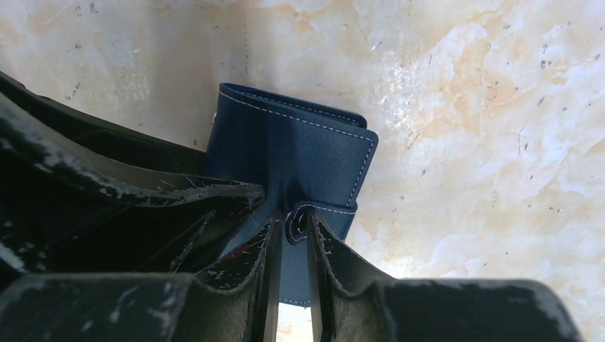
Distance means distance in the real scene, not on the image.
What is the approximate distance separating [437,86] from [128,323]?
157 millimetres

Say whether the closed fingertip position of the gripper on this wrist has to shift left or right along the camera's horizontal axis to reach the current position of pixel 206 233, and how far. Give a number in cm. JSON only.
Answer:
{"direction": "left", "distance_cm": 3.2}

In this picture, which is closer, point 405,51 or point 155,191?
point 155,191

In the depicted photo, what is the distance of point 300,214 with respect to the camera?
14.9cm

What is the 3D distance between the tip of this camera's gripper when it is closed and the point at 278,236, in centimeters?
3.8

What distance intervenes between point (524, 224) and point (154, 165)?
0.653ft

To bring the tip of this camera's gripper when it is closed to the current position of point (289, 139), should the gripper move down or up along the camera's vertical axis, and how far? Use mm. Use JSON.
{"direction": "up", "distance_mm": 36}

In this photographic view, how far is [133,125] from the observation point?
0.156m

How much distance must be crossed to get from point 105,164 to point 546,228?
8.63 inches

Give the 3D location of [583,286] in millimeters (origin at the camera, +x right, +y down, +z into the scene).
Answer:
(178, 72, 193)

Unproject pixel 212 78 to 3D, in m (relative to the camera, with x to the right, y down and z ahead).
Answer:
(-0.044, -0.045, 0.148)

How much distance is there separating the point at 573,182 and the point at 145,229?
0.689 feet

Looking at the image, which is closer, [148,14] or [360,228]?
[148,14]

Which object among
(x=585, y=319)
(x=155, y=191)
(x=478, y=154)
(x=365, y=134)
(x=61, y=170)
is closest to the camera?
(x=61, y=170)

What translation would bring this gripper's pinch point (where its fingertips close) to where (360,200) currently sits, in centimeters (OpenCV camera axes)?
(3.6, -0.5, 2.2)

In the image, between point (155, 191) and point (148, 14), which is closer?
point (155, 191)

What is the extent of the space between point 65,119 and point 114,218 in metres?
0.045

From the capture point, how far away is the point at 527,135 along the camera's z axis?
159mm

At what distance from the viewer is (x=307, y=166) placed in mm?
143

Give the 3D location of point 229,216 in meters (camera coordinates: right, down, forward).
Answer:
(-0.030, 0.018, 0.126)

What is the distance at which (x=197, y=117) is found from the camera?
6.09 inches

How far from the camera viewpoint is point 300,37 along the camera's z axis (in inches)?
5.59

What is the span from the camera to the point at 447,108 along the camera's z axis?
15.4 cm

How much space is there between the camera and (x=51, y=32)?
140 mm

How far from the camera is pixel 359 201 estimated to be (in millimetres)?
172

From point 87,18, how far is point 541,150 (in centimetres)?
23.3

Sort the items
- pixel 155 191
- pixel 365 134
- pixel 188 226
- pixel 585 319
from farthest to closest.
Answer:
pixel 585 319 → pixel 365 134 → pixel 188 226 → pixel 155 191
